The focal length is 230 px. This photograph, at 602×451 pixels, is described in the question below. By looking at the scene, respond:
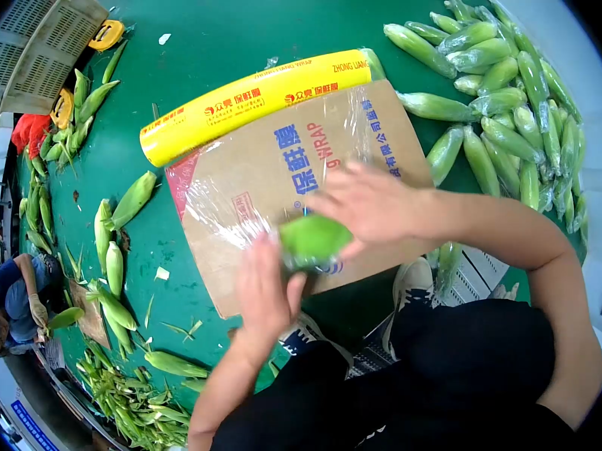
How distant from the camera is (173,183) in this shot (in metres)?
0.362

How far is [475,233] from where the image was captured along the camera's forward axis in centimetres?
23.1

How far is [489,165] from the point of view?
45.1 centimetres

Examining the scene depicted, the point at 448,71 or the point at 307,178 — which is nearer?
the point at 307,178

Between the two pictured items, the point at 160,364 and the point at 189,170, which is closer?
the point at 189,170

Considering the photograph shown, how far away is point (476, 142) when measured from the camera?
0.445 m

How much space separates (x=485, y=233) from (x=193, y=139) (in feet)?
1.494

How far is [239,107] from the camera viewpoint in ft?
1.056

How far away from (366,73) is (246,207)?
312mm

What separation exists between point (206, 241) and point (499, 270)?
80.5 cm

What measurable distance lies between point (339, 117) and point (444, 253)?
419mm

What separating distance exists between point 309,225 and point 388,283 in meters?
0.364

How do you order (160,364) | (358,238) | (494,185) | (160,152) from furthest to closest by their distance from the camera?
(160,364) → (494,185) → (160,152) → (358,238)

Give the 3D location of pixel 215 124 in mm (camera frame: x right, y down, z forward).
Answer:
(-135, -164, 329)

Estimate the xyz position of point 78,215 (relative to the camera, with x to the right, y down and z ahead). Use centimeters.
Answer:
(-88.3, -4.3, 60.0)

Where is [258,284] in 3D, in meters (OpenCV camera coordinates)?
(-0.051, 0.072, 0.272)

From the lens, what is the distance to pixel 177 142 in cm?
33.0

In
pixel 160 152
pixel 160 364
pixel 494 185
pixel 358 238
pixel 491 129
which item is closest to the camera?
pixel 358 238

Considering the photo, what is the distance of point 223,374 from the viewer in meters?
0.280

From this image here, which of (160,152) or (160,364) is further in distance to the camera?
(160,364)

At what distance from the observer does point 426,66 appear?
0.480 m

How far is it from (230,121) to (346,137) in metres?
0.186

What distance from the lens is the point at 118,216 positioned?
0.535 metres
